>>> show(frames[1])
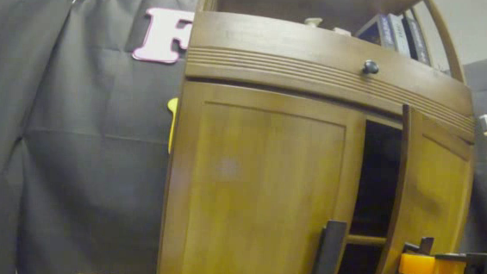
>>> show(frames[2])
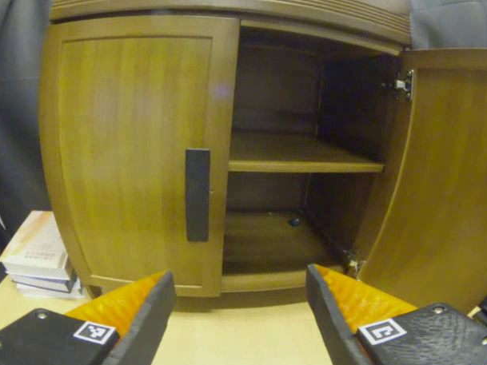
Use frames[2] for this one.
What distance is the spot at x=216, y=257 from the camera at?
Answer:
193 millimetres
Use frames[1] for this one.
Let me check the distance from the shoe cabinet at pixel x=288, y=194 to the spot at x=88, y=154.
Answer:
369 millimetres
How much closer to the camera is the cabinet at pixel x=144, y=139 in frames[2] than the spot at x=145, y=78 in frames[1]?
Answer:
354 millimetres
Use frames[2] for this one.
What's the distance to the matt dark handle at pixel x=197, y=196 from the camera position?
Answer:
155 millimetres
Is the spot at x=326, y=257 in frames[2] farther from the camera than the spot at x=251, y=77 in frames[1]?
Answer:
yep
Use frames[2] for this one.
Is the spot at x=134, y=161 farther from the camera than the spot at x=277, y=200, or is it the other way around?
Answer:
the spot at x=277, y=200
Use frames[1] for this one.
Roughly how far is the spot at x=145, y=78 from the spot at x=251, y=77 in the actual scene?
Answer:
374 millimetres
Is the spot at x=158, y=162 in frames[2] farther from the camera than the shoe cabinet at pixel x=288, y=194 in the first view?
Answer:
nope
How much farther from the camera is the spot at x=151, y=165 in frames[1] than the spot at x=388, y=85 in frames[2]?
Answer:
261 millimetres
